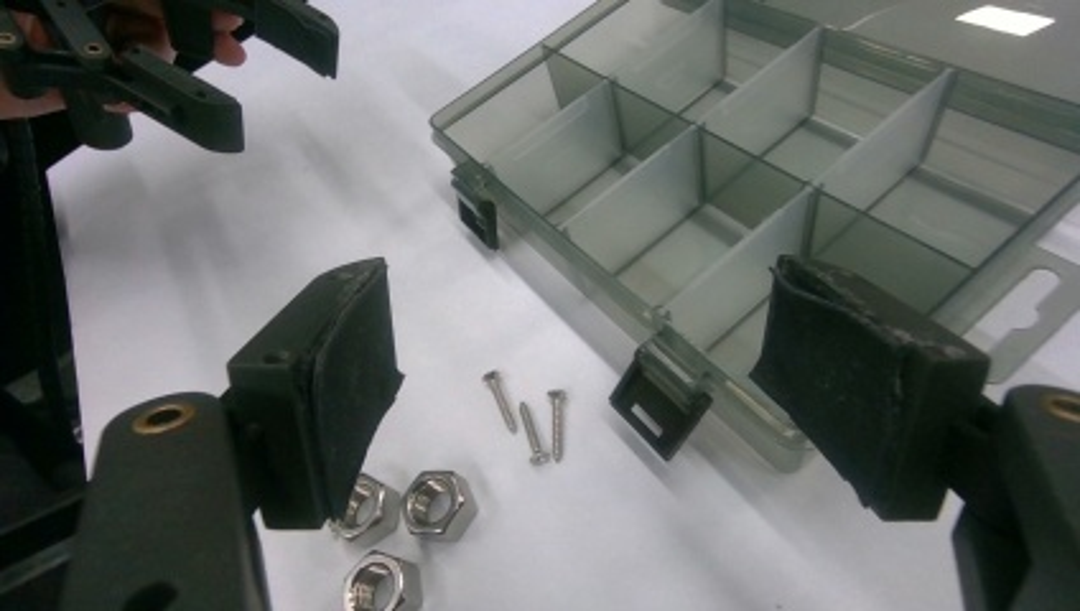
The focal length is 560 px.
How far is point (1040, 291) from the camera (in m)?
0.139
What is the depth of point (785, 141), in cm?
23.2
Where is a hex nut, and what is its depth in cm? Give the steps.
Location: (436, 525)
Edges: (403, 506), (475, 506)
Size in the image = 475 - 403 = 72 px
Real size: about 2.3 cm
Distance = focal length * real size / size in the image = 560 * 2.3 / 72 = 17.9 cm
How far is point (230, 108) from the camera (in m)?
0.191
